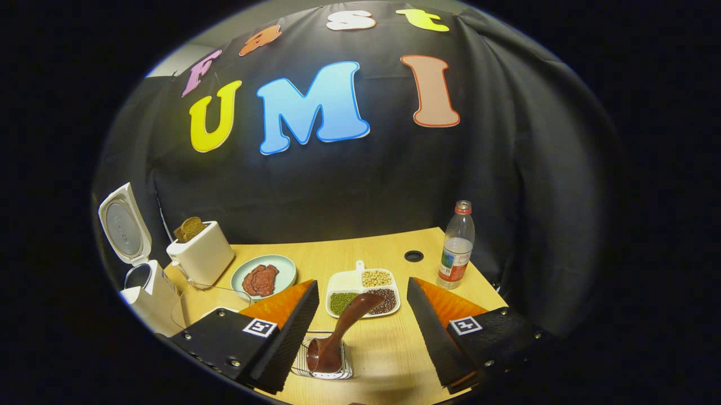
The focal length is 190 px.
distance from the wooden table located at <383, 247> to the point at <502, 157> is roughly 49.7 cm
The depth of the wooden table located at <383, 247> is 50.1 cm.
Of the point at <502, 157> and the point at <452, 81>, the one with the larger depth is the point at <502, 157>.
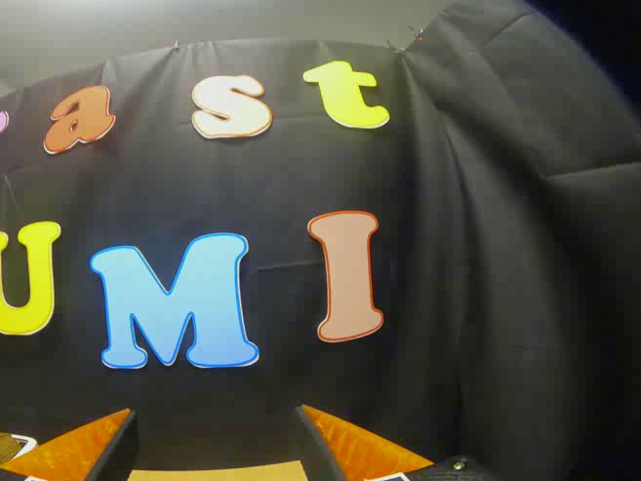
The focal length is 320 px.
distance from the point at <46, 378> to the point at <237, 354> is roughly 45.3 cm
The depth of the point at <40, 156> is 51.9 cm.
